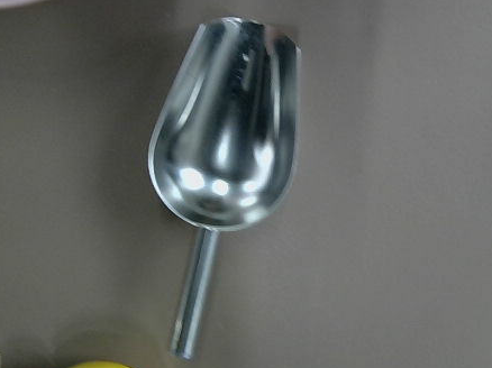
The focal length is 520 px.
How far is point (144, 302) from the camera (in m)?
0.41
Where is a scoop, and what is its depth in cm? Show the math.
Pixel: (221, 153)
Edge pixels: (148, 165), (274, 207)
Apparent span = √((274 - 148)² + (207 - 165)²) = 133 px
Actual span ≈ 9.2 cm
Distance from the camera = focal length × actual span / apparent span = 520 × 9.2 / 133 = 36.0 cm
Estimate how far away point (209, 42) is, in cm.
35.6
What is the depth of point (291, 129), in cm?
36.6
